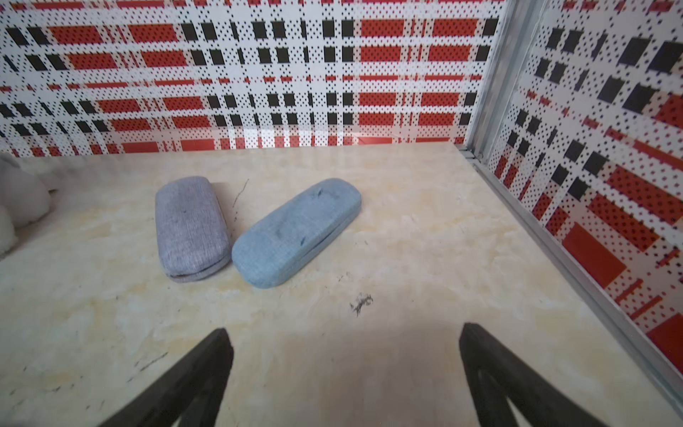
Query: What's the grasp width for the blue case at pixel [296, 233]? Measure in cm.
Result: 6.4 centimeters
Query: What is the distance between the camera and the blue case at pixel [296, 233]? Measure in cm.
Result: 24.3 centimeters
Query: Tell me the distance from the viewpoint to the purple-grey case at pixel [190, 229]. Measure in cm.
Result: 24.0 centimeters
